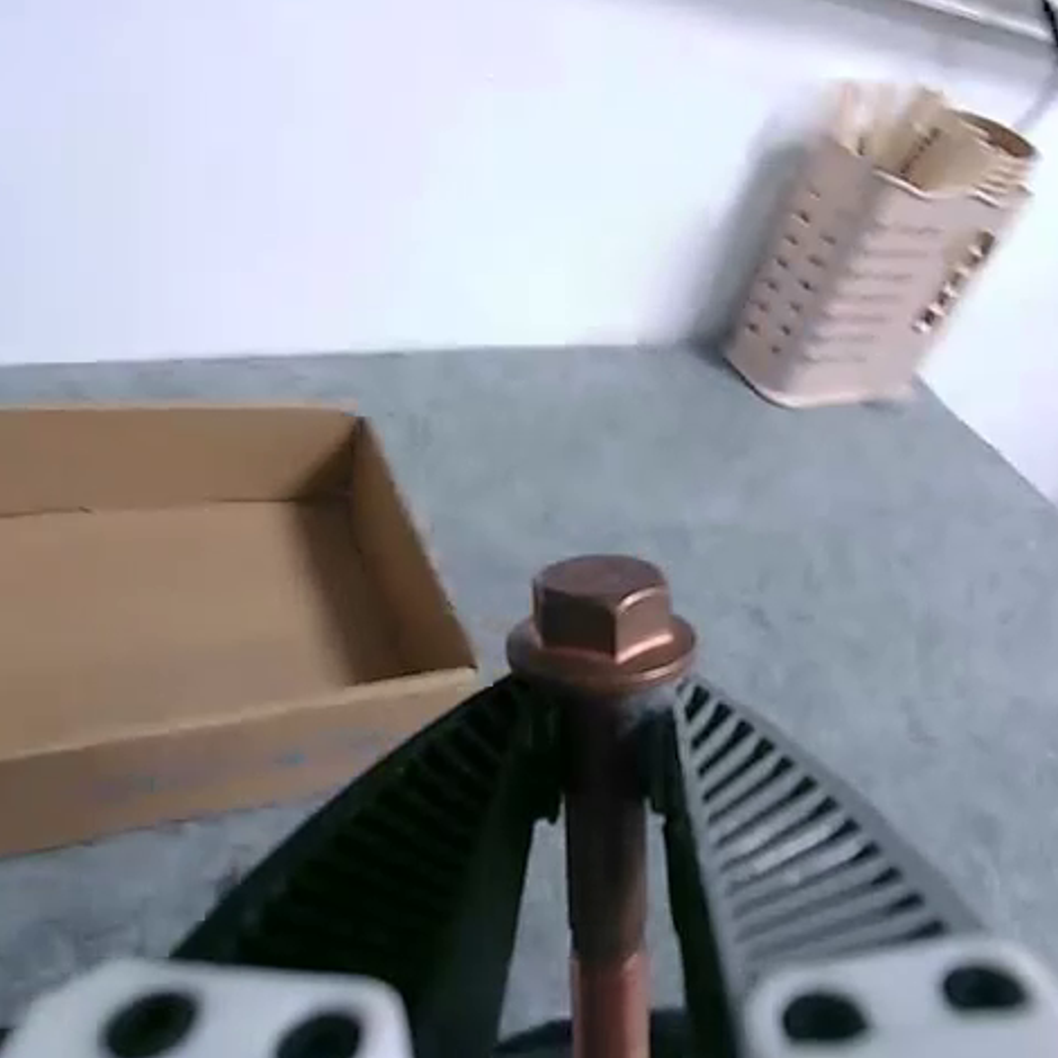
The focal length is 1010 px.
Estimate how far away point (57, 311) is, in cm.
45.7
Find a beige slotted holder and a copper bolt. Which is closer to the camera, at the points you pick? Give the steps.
Beige slotted holder: pixel (874, 255), depth ~ 64.1 cm
Copper bolt: pixel (606, 629), depth ~ 11.7 cm
Compare the depths: 11.7 < 64.1
Answer: copper bolt
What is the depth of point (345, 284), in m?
0.53
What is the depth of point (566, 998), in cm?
32.7
